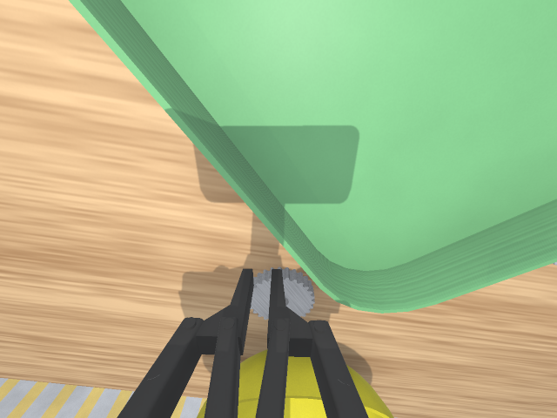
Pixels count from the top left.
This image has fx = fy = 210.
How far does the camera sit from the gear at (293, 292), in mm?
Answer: 138mm
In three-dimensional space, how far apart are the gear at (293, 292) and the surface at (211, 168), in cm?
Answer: 9.1cm
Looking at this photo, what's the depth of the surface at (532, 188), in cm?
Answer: 10.6cm
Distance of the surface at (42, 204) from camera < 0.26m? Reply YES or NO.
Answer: YES
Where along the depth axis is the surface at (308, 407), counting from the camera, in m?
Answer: 0.210m
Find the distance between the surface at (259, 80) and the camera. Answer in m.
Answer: 0.087m
